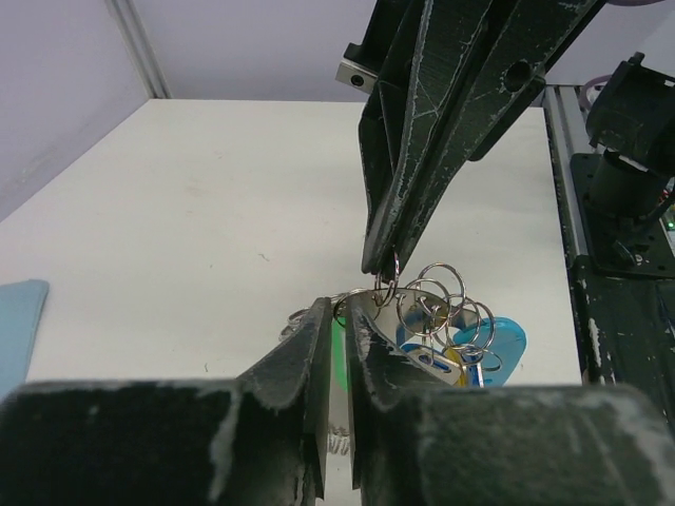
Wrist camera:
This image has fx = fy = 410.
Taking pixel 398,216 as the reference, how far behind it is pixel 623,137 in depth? Around 21.4 cm.
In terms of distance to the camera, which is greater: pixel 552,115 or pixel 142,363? Pixel 552,115.
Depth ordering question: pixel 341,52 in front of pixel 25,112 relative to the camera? No.
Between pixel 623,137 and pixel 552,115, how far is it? Around 27.4 cm.
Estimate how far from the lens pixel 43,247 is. Around 49.9 cm.
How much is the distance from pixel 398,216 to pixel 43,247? Around 52.8 cm.
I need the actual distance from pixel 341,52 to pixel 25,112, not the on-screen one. Around 48.6 cm.
